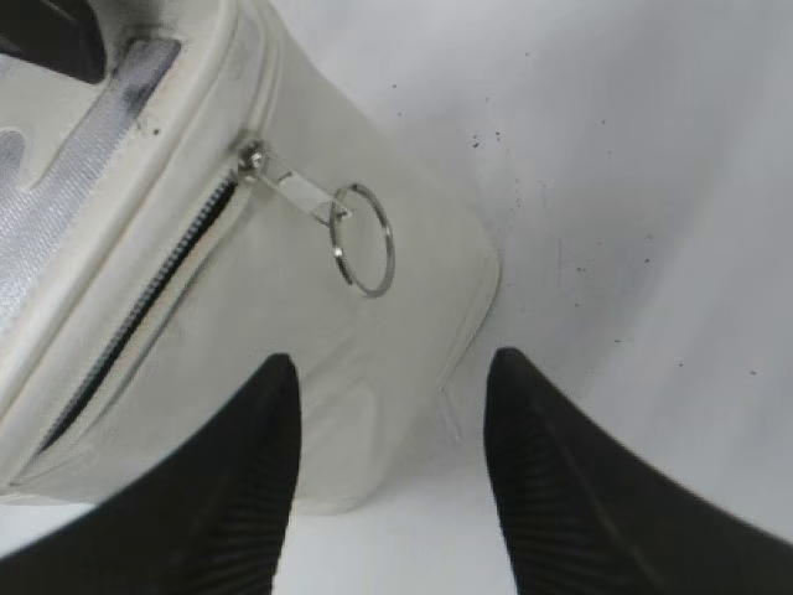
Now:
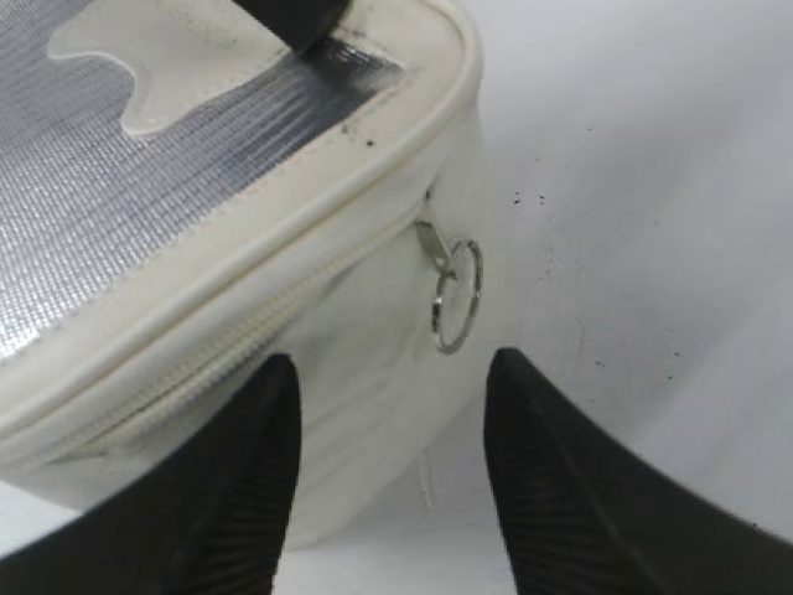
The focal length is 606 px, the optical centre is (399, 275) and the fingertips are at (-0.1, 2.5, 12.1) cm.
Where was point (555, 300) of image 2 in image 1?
[529, 225]
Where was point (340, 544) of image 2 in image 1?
[386, 496]
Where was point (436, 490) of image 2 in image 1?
[458, 425]
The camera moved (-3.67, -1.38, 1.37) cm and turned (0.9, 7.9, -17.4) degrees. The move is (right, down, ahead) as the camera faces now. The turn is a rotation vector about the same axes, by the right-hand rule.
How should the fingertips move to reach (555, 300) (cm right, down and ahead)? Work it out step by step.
Same point in image 1: (529, 225)
Lens distortion: small
Corrected for the turn = (529, 225) rotated by (-0.9, -7.9, 17.4) degrees = (452, 263)
Disparity in x = 452 - 555 = -103 px
Pixels from centre = 452 - 399 = 53 px
Depth = (focal length * move right - pixels from centre * move ahead) / disparity = (606 * (-3.67) - 53 * 1.37) / (-103) = (-2224.02 - 72.61) / (-103) = -2296.63 / (-103) = 22.3 cm
Right of the camera = (x - centre x) * depth / focal length = (555 - 399) * 22.3 / 606 = 5.7 cm
Down from the camera = (y - centre y) * depth / focal length = (300 - 275) * 22.3 / 606 = 0.9 cm
From the fingertips = (right, down, depth) - fingertips = (5.7, 0.9, 22.3) - (-0.1, 2.5, 12.1) = (5.8, -1.6, 10.2) cm
Is that point where the fingertips would close? no
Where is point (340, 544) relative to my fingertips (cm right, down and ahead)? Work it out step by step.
Same point in image 1: (386, 496)
Lens distortion: small
Corrected for the turn = (386, 496) rotated by (-0.9, -7.9, 17.4) degrees = (233, 484)
Disparity in x = 233 - 340 = -107 px
Pixels from centre = 233 - 399 = -166 px
Depth = (focal length * move right - pixels from centre * move ahead) / disparity = (606 * (-3.67) - (-166) * 1.37) / (-107) = (-2224.02 - (-227.42)) / (-107) = -1996.6 / (-107) = 18.7 cm
Right of the camera = (x - centre x) * depth / focal length = (340 - 399) * 18.7 / 606 = -1.8 cm
Down from the camera = (y - centre y) * depth / focal length = (544 - 275) * 18.7 / 606 = 8.3 cm
From the fingertips = (right, down, depth) - fingertips = (-1.8, 8.3, 18.7) - (-0.1, 2.5, 12.1) = (-1.7, 5.8, 6.6) cm
Is that point where the fingertips would close? no
